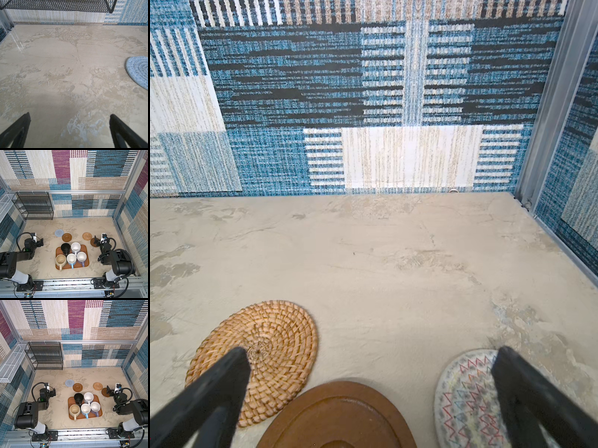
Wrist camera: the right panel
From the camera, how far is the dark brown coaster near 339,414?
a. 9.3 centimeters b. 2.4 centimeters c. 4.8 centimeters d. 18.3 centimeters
d
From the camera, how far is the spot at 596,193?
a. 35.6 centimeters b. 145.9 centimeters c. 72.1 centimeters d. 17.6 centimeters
a
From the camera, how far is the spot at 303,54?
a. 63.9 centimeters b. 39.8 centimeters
b
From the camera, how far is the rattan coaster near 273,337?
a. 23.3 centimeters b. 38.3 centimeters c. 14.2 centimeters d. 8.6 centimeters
a
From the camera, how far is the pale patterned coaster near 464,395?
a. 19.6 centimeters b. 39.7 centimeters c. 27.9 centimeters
a
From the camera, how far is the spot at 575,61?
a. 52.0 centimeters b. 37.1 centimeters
b
